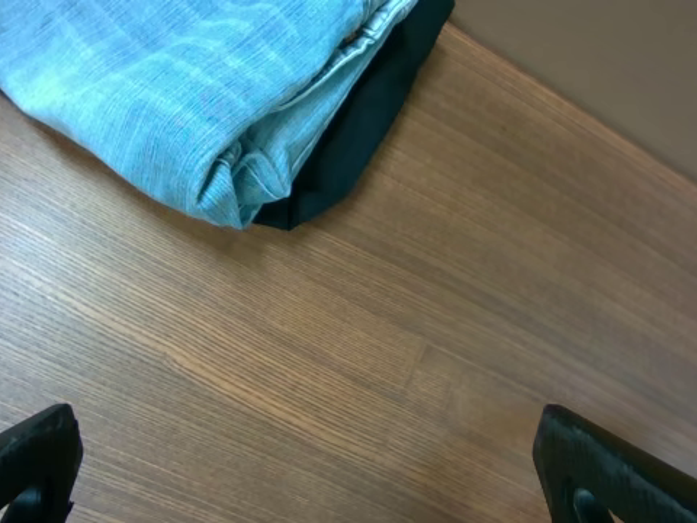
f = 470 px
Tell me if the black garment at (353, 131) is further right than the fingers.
Yep
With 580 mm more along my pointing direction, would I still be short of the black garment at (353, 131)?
Nope
